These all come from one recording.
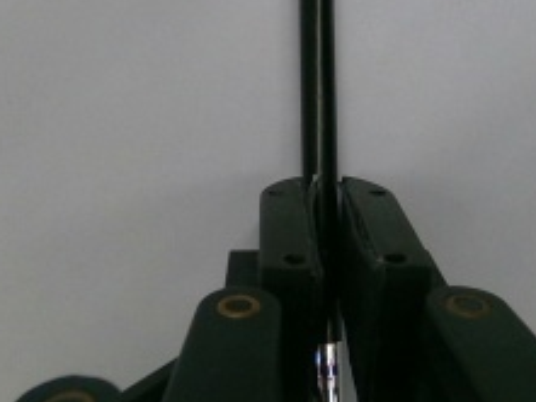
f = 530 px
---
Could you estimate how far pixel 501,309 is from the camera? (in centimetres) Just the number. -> 7.1
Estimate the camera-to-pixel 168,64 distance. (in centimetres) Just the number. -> 11.5
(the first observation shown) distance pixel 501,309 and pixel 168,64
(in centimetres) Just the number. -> 8.2
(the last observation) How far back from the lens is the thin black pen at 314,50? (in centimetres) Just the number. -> 11.3
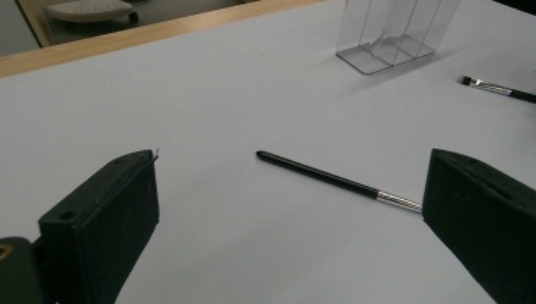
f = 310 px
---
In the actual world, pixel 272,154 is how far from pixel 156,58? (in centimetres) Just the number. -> 20.8
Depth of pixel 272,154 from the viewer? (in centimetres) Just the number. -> 26.5
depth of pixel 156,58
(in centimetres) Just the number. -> 36.9
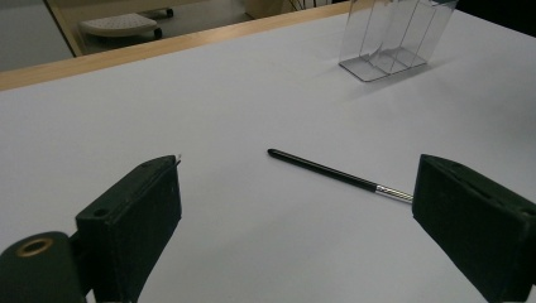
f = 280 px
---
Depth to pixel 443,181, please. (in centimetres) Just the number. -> 8.0
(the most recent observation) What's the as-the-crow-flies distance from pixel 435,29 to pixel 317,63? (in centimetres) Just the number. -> 15.3
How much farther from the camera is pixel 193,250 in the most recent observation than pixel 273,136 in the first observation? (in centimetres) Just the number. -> 8.2
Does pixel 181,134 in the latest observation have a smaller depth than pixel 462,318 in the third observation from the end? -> Nope
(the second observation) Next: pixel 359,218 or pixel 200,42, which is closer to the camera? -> pixel 359,218
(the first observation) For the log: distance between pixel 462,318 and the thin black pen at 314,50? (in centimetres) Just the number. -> 6.7
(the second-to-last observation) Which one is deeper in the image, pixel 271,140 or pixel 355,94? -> pixel 355,94
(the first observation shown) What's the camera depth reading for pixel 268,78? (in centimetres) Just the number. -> 11.4
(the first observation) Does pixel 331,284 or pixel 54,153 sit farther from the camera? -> pixel 54,153
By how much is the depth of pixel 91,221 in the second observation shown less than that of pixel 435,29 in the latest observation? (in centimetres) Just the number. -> 28.8
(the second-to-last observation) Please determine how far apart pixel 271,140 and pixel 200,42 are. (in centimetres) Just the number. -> 19.8
